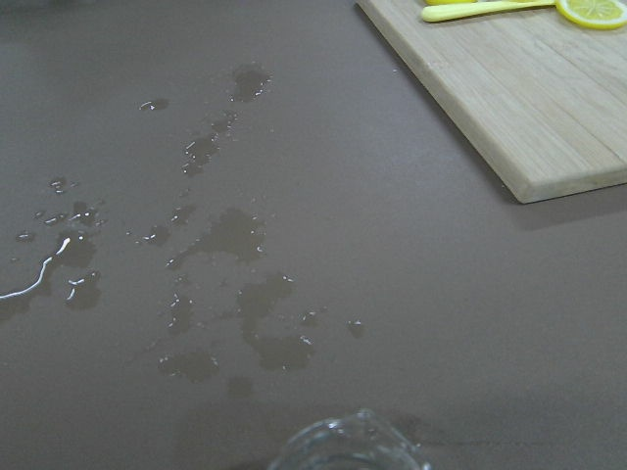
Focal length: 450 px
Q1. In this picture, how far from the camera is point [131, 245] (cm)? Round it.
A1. 26cm

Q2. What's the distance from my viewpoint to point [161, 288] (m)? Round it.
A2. 0.23m

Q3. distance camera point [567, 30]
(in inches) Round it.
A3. 15in

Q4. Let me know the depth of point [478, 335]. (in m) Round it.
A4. 0.21m

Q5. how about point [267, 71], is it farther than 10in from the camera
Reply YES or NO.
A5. YES

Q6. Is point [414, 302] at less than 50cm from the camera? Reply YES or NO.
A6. YES

